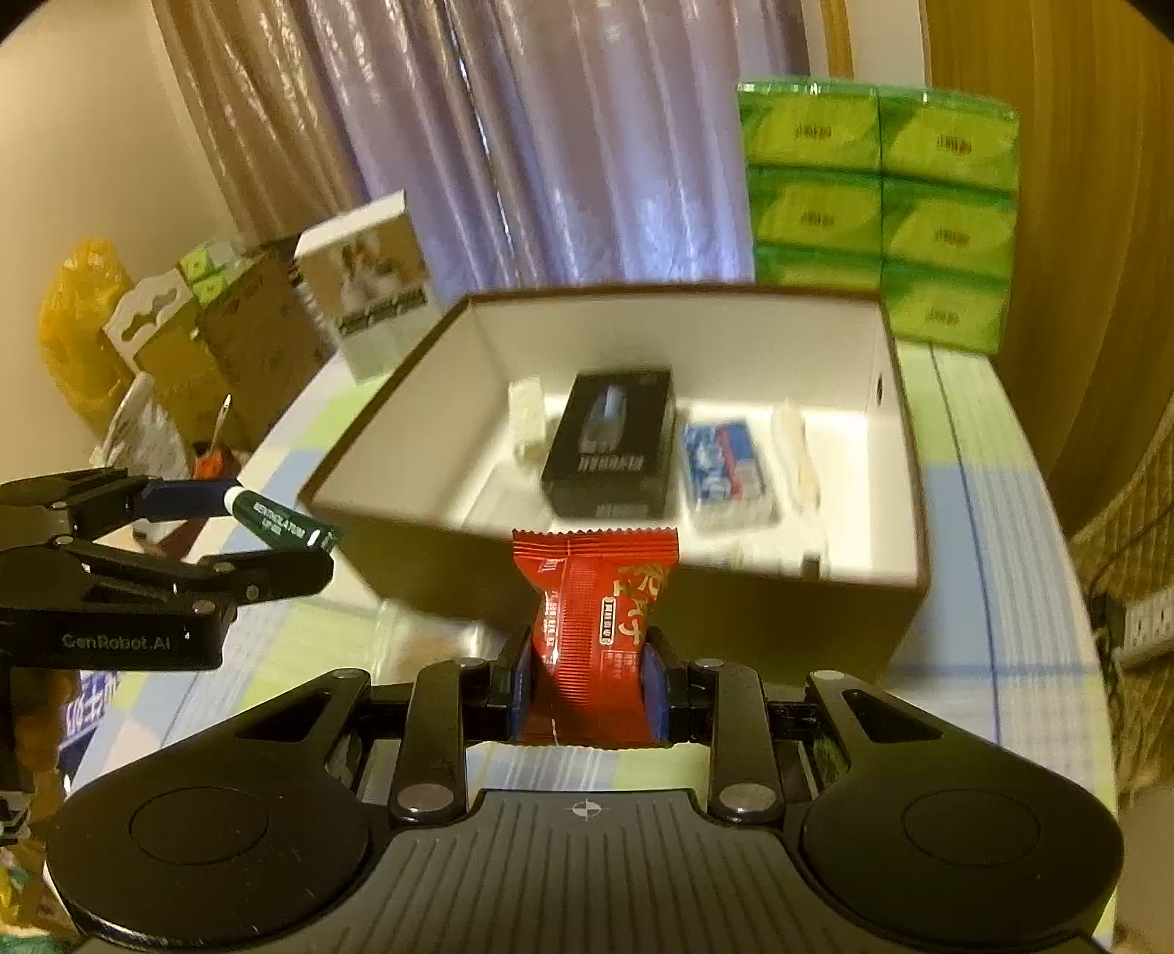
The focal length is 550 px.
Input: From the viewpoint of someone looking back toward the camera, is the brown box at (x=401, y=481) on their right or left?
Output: right
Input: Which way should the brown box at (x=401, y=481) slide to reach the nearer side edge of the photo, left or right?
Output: left
